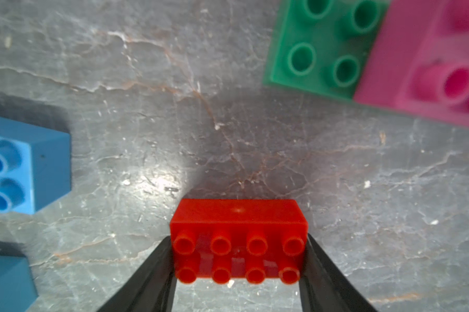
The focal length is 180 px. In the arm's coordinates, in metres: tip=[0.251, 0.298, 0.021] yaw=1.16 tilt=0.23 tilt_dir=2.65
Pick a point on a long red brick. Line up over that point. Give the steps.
Long red brick: pixel (238, 237)
Where the gripper would land: (243, 252)
Gap right in the picture ≈ -0.003 m
Gap up in the picture ≈ 0.016 m
Picture right, in the arm's axes = (cos(yaw), sin(yaw)) = (cos(1.16), sin(1.16)) = (0.399, 0.917)
Picture up, in the arm's axes = (-sin(yaw), cos(yaw)) = (-0.917, 0.399)
Move = gap right × picture right + gap up × picture up = -0.003 × (0.399, 0.917) + 0.016 × (-0.917, 0.399) = (-0.016, 0.004) m
Goal = tip + move = (0.251, 0.298) + (-0.016, 0.004) = (0.235, 0.302) m
Length of the move = √((-0.016)² + 0.004²) = 0.016 m
Lined up before moving (within 0.02 m)? 0.016 < 0.02, so yes
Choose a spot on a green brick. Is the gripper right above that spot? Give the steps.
Green brick: pixel (321, 45)
Where the gripper would land: (243, 252)
Gap right in the picture ≈ 0.025 m
Gap up in the picture ≈ 0.091 m
Picture right, in the arm's axes = (cos(yaw), sin(yaw)) = (cos(1.16), sin(1.16)) = (0.399, 0.917)
Picture up, in the arm's axes = (-sin(yaw), cos(yaw)) = (-0.917, 0.399)
Move = gap right × picture right + gap up × picture up = 0.025 × (0.399, 0.917) + 0.091 × (-0.917, 0.399) = (-0.073, 0.059) m
Goal = tip + move = (0.251, 0.298) + (-0.073, 0.059) = (0.178, 0.357) m
Length of the move = √((-0.073)² + 0.059²) = 0.094 m
Lined up (within 0.02 m)? 0.094 ≥ 0.02, so no
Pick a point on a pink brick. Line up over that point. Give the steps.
Pink brick: pixel (431, 62)
Where the gripper would land: (243, 252)
Gap right in the picture ≈ 0.046 m
Gap up in the picture ≈ 0.083 m
Picture right, in the arm's axes = (cos(yaw), sin(yaw)) = (cos(1.16), sin(1.16)) = (0.399, 0.917)
Picture up, in the arm's axes = (-sin(yaw), cos(yaw)) = (-0.917, 0.399)
Move = gap right × picture right + gap up × picture up = 0.046 × (0.399, 0.917) + 0.083 × (-0.917, 0.399) = (-0.058, 0.075) m
Goal = tip + move = (0.251, 0.298) + (-0.058, 0.075) = (0.193, 0.373) m
Length of the move = √((-0.058)² + 0.075²) = 0.095 m
Lined up before moving (within 0.02 m)? 0.095 ≥ 0.02, so no
